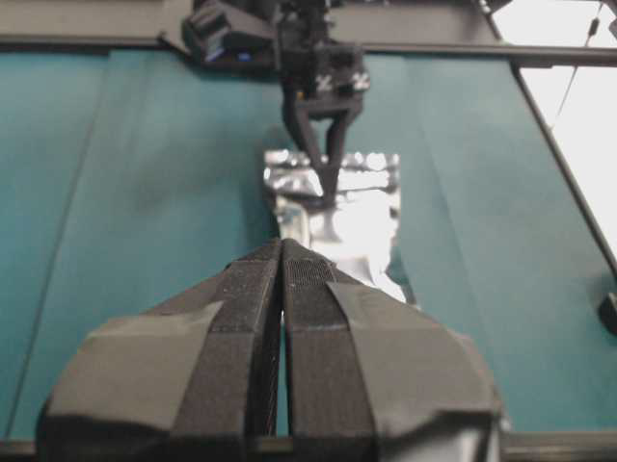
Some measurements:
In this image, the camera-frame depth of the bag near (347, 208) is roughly 52cm.
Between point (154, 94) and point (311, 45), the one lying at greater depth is point (154, 94).
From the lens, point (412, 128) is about 63cm away.
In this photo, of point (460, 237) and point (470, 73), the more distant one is point (470, 73).
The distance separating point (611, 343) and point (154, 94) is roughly 48cm.
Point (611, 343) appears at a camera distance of 46cm.
